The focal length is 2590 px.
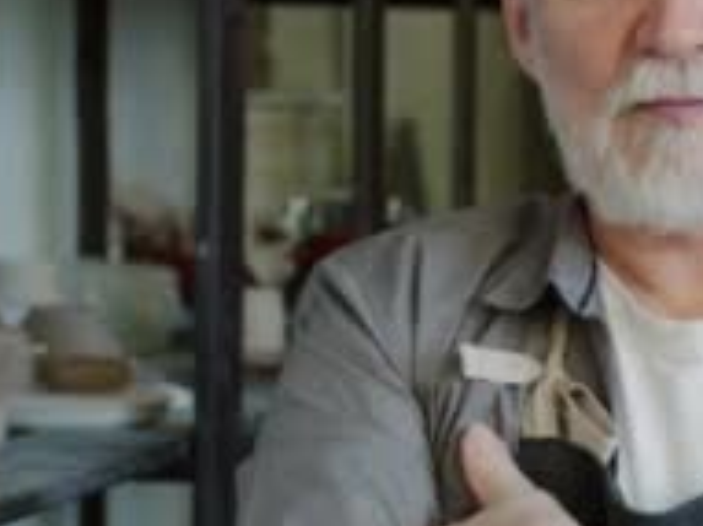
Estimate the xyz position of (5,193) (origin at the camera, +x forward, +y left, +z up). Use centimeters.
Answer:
(338, 44, 9)

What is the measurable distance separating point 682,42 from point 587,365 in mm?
241

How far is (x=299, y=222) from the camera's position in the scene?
373 cm

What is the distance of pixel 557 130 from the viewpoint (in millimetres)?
1827

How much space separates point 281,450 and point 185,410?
1.07 metres

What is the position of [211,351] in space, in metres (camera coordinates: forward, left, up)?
(2.71, 0.14, -0.09)

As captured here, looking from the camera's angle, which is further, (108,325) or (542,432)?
(108,325)

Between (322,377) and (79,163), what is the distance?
6.24 feet

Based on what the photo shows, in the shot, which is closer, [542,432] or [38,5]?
[542,432]

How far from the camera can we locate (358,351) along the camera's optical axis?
1.80 meters

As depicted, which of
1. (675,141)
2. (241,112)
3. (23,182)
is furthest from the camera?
(23,182)

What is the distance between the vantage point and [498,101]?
4.87m

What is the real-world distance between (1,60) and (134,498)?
787 mm

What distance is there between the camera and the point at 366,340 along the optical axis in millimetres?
1805

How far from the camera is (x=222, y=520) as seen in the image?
2749 mm

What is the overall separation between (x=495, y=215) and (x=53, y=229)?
175 cm

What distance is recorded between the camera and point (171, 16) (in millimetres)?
3787

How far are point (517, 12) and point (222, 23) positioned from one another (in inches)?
31.8

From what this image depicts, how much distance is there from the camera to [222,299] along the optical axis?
2.71 meters

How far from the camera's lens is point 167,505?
3.95 metres

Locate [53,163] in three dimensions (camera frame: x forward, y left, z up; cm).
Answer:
(357, 40, 13)

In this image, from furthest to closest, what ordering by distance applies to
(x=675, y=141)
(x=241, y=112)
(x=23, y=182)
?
(x=23, y=182), (x=241, y=112), (x=675, y=141)

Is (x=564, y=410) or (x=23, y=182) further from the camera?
(x=23, y=182)
